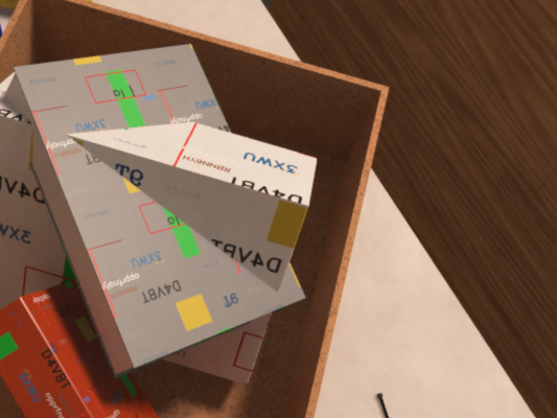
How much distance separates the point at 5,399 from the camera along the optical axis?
573 millimetres

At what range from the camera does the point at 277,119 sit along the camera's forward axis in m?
0.67

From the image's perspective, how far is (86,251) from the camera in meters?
0.46

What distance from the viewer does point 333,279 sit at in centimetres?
54.9

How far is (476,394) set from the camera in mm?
637

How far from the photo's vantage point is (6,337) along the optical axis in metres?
0.45

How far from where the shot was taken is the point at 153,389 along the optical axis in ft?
1.95

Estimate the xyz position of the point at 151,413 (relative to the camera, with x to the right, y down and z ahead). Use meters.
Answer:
(-0.090, 0.144, 0.528)

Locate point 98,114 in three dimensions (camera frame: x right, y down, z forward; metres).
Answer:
(-0.120, -0.063, 0.499)

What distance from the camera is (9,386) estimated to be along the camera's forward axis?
0.45m

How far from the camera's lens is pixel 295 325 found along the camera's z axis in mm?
634
